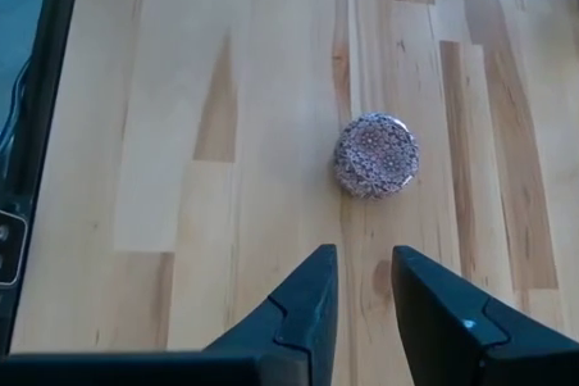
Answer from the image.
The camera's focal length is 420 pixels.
For a person standing where the camera is and facing the same way, which hand, right or left, is nearer to the round holder @ (377, 148)?
right
Is it true that the round holder @ (377, 148) is anywhere but the left half of the image?
yes
